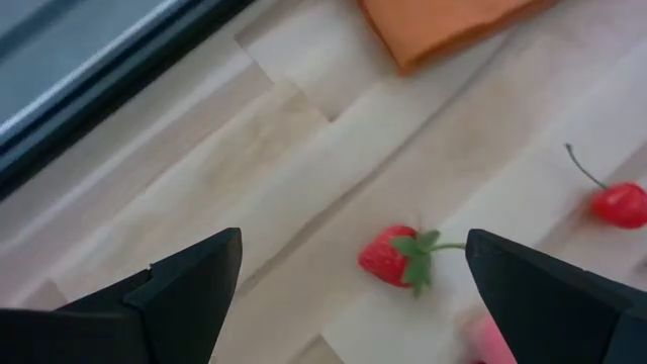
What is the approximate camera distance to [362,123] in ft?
0.663

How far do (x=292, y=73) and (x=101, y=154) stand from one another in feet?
0.430

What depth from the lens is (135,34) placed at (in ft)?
0.651

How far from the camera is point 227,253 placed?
0.305ft

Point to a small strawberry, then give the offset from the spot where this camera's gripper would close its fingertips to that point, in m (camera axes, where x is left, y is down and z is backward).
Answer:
(393, 257), offset (-0.023, 0.016, -0.051)

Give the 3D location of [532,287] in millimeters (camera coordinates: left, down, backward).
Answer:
(-50, 24, -78)

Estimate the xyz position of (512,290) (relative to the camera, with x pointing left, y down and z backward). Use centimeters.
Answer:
(-4.9, 2.7, -8.5)

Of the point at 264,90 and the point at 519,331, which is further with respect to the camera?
the point at 264,90

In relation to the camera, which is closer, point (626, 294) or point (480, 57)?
point (626, 294)

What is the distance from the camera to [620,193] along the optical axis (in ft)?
0.564

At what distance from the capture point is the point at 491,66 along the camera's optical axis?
20.5 cm

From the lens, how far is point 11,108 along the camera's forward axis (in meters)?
0.218

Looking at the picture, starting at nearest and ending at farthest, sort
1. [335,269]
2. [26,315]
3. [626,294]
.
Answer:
[26,315]
[626,294]
[335,269]

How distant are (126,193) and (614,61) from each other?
31.4cm

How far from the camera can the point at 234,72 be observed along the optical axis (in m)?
0.210

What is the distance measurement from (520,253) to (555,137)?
0.492 ft

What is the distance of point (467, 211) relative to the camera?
7.54 inches

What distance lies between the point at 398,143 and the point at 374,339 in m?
0.114
